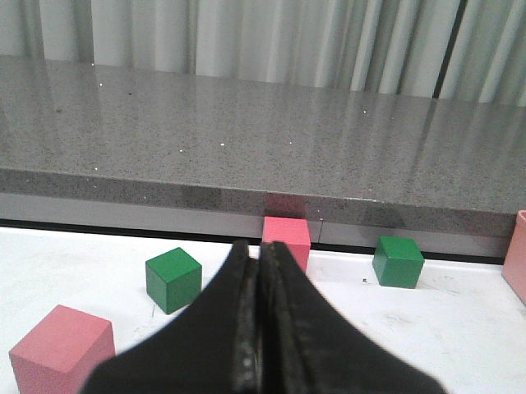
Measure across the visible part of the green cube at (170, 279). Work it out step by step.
Actual span ≈ 7.3 cm
Endpoints: (147, 292), (200, 265)
Apparent span = √((200 - 147)² + (292 - 265)²) = 59 px
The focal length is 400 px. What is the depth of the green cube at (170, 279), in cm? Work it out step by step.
Depth = focal length · actual span / apparent span = 400 · 7.3 / 59 = 49.5 cm
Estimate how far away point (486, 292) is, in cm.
55.4
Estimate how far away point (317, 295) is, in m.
0.087
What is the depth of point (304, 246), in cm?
51.2
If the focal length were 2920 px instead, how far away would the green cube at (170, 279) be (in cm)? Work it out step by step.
Depth = focal length · actual span / apparent span = 2920 · 7.3 / 59 = 361.3 cm
